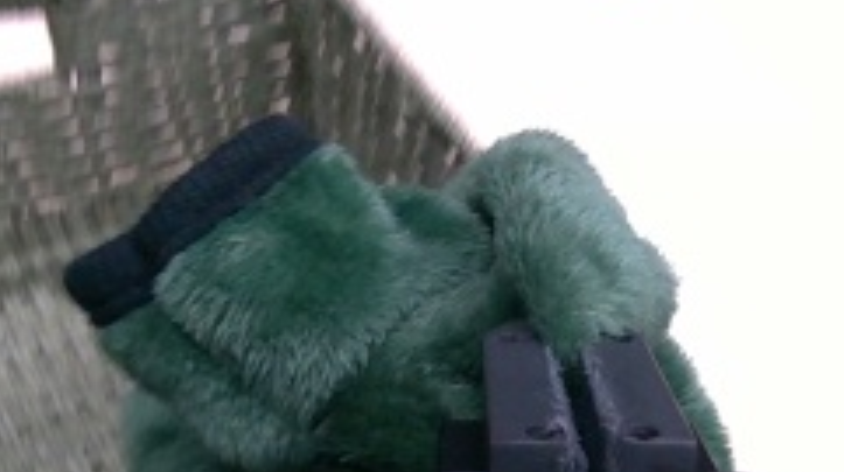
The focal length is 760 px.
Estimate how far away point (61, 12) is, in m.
0.25
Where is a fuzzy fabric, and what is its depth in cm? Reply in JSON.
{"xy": [450, 333], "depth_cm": 12.4}
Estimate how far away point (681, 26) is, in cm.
49.6
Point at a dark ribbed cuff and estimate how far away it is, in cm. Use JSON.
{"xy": [183, 218], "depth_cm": 12.3}
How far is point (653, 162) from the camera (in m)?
0.42
